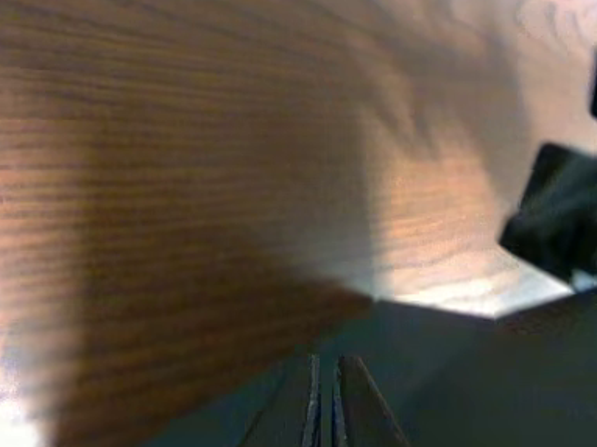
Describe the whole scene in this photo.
A blurry, tilted view shows a brown wood-grain surface with shadows across it and bright reflections at the upper right and lower left. A large dark shape fills the lower right, with thin dark prongs at the bottom edge. Another dark, angular object is partly visible at the right.
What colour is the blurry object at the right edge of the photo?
Black
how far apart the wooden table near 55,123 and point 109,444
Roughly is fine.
132mm
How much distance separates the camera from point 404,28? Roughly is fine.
341mm
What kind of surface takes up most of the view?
It is a brown surface with a wood grain, like a wooden tabletop.
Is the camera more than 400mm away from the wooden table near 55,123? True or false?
false
